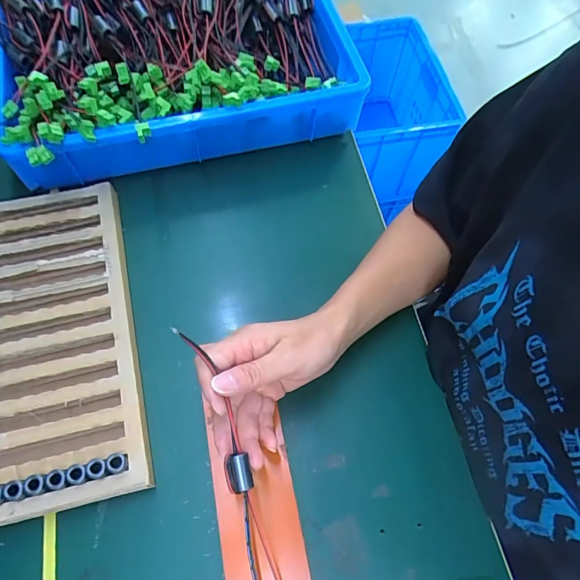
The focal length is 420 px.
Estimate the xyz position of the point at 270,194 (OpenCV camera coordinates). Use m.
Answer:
(-0.026, -0.111, 0.542)

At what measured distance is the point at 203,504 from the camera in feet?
1.19

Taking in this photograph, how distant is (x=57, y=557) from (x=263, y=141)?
496 mm

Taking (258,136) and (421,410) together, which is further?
(258,136)

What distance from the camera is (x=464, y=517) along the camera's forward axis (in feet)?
1.20

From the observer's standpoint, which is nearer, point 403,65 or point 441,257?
point 441,257

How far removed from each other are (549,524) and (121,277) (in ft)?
1.45

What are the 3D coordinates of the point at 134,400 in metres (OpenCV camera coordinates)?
(-0.150, 0.108, 0.389)

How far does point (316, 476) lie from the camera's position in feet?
1.24

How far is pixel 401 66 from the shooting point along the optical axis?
118.9 centimetres

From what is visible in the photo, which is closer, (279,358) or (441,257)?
(279,358)

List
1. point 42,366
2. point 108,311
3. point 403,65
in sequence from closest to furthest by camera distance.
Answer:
point 42,366, point 108,311, point 403,65

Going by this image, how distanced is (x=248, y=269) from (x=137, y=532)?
29.7cm

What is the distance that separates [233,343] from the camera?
33.8cm

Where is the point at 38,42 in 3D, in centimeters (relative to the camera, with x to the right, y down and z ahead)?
(-27.8, -26.5, 50.4)

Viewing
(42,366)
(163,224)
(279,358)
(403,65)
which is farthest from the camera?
(403,65)

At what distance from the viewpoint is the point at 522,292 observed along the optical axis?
29.7 centimetres

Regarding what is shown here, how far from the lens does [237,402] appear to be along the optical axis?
348 mm

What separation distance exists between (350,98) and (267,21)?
0.546 feet

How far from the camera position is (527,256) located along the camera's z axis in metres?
0.30

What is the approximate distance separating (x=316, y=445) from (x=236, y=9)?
0.53 meters

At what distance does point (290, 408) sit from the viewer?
0.40m

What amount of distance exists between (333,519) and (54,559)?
0.810 ft
